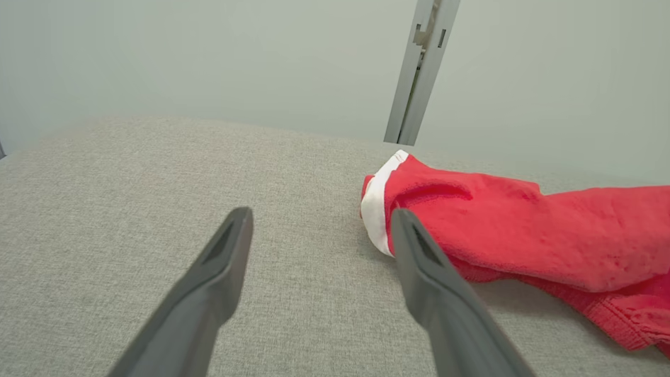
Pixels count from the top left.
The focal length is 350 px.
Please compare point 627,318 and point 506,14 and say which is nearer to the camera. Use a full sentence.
Between point 627,318 and point 506,14, the one closer to the camera is point 627,318.
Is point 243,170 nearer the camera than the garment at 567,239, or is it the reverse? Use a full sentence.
Of point 243,170 and the garment at 567,239, the camera is closer to the garment at 567,239.
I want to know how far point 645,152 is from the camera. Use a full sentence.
Measured from the camera, point 645,152 is 869mm away.
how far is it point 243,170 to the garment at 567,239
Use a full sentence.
The distance from point 243,170 to the garment at 567,239 is 287mm.
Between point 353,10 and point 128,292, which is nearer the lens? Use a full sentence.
Between point 353,10 and point 128,292, the nearer to the camera turns out to be point 128,292.
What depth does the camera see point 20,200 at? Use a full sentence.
In camera coordinates, point 20,200 has a depth of 279mm.
